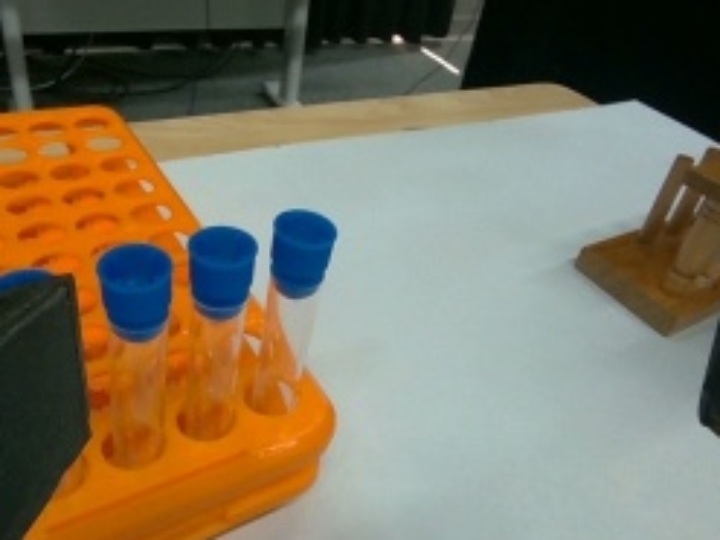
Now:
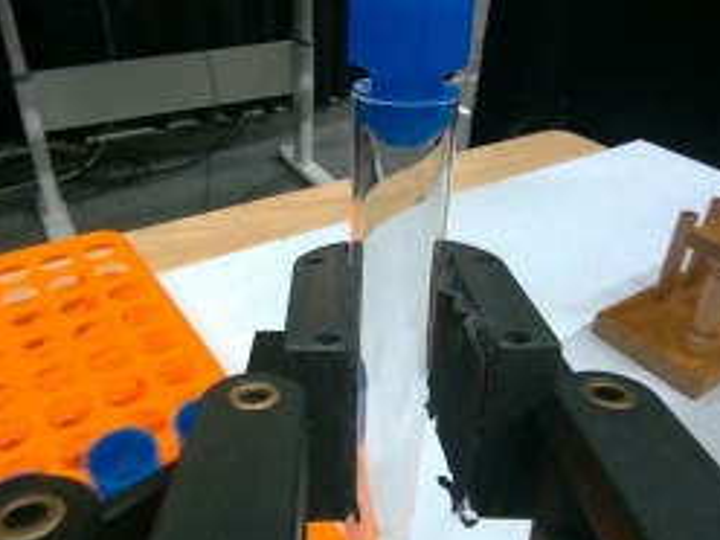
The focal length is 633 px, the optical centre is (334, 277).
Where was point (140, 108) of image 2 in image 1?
[126, 23]
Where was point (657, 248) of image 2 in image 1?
[642, 198]
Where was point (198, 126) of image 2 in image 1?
[184, 52]
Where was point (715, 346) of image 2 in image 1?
[692, 289]
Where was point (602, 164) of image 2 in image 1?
[594, 117]
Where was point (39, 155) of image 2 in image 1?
[14, 58]
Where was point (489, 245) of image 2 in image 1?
[479, 176]
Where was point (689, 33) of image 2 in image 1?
[690, 11]
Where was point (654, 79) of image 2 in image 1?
[649, 54]
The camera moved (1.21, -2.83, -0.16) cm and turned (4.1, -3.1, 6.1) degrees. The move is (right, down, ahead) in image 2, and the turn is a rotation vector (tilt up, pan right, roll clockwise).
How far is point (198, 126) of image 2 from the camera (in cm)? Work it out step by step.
Same point in image 1: (184, 52)
Lens distortion: small
Corrected for the turn = (184, 52) rotated by (-4.1, 3.1, -6.1) degrees = (203, 119)
Disparity in y = 119 − 126 = -7 px, too small to triangulate
Depth ≈ 226.3 cm
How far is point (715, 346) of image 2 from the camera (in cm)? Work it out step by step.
Same point in image 1: (692, 289)
Lens distortion: small
Corrected for the turn = (692, 289) rotated by (-4.1, 3.1, -6.1) degrees = (741, 294)
Disparity in y = 294 − 346 = -52 px
Pixels from centre = 294 − 277 = 17 px
Depth = (focal length × move down − pixels from centre × move ahead) / disparity = (633 × (-2.83) − 17 × (-0.16)) / (-52) = (-1791.39 − (-2.72)) / (-52) = -1788.67 / (-52) = 34.4 cm
